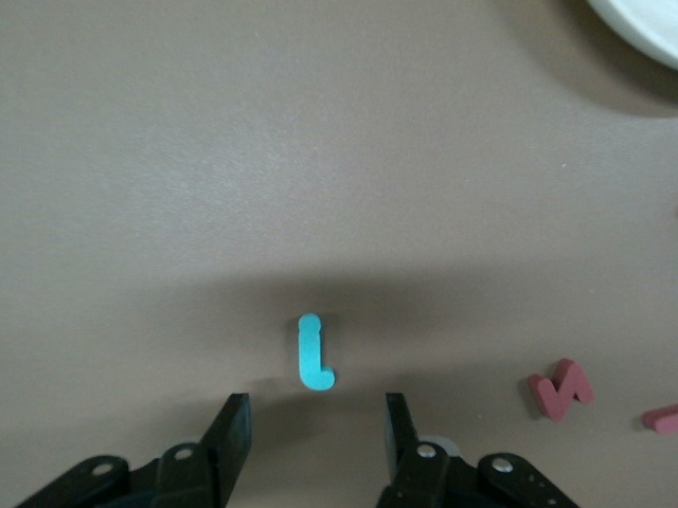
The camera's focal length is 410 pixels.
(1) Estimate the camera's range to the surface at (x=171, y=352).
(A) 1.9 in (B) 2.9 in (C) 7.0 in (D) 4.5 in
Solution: C
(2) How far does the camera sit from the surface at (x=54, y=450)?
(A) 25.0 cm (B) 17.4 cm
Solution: B
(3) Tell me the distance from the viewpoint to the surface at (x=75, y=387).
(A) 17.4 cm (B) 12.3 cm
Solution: A
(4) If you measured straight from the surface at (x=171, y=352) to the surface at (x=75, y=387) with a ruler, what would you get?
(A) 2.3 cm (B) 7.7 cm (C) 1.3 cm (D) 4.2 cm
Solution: D
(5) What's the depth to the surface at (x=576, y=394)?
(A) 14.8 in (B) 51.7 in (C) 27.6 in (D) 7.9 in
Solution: D
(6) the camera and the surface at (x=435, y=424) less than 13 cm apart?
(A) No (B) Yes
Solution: A
